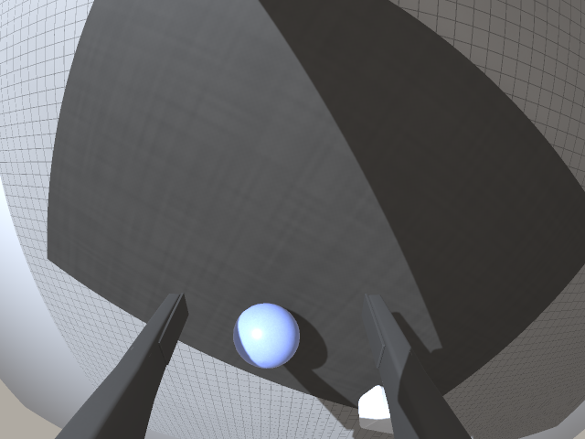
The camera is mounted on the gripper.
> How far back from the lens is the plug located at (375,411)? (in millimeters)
200 mm.
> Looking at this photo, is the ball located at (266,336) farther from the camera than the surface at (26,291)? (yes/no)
No.
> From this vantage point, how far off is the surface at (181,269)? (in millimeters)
180 mm.
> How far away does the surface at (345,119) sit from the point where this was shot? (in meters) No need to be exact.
0.13 m.
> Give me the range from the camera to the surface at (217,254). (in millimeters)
172 mm.
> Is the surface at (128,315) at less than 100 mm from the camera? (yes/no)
No.
